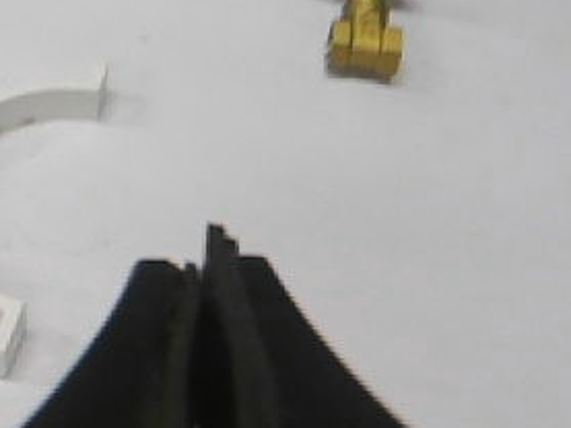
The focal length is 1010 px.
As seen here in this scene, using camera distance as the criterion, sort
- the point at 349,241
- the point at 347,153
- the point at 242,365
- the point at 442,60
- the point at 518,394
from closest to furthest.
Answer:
the point at 242,365, the point at 518,394, the point at 349,241, the point at 347,153, the point at 442,60

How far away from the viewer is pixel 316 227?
0.43 m

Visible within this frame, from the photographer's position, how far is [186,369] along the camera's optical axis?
0.321ft

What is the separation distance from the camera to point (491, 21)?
53.2 centimetres

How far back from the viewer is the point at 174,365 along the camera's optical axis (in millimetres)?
97

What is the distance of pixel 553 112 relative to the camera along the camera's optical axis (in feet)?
1.63

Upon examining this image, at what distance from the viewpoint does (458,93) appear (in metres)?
0.49

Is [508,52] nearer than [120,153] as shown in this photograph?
No

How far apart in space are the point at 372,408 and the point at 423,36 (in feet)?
1.46

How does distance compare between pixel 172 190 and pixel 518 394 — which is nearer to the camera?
pixel 518 394

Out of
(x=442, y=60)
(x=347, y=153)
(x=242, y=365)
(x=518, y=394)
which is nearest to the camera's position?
(x=242, y=365)

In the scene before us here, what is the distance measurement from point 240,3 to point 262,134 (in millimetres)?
91

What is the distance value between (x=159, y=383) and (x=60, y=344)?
0.30m

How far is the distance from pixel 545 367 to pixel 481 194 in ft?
0.28

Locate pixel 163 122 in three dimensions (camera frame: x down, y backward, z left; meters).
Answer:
(-0.041, -0.456, 0.055)

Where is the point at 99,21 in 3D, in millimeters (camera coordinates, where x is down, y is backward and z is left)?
(-95, -489, 92)

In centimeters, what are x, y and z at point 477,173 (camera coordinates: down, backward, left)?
(-1.9, -46.5, -8.6)

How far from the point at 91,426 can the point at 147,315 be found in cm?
2.6

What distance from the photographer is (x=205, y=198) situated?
1.420ft

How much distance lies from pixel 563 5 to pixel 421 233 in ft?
0.61

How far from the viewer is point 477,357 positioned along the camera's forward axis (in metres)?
0.41

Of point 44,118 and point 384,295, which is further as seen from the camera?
point 44,118

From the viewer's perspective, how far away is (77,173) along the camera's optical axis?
1.412 feet
